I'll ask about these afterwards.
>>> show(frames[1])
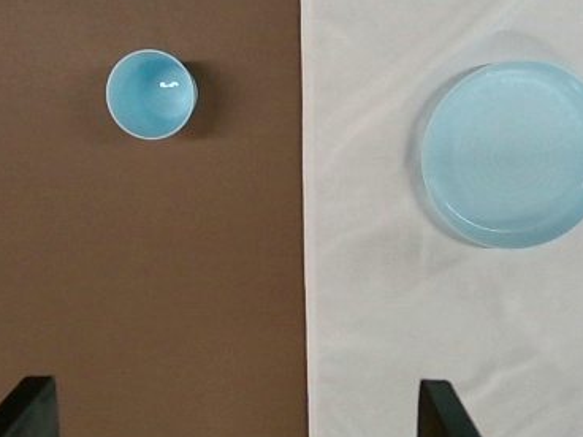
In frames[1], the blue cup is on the left.
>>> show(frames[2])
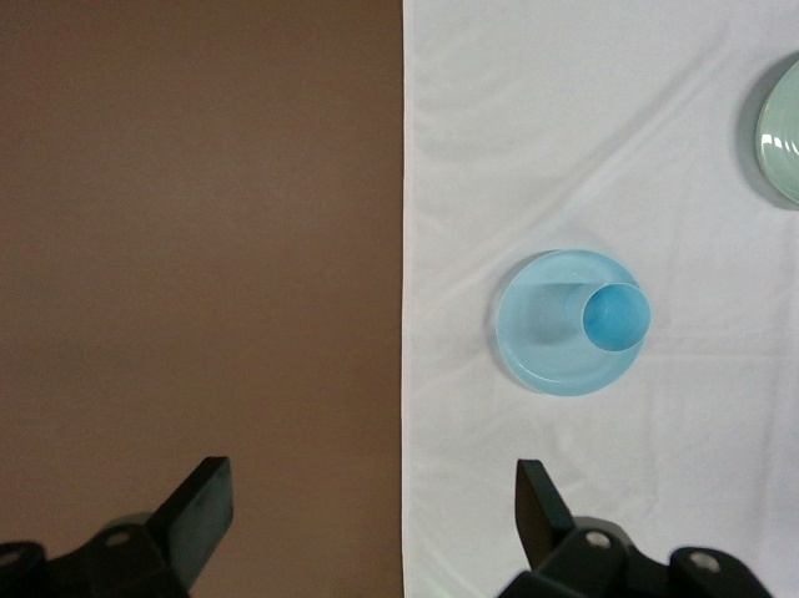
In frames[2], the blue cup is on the right.
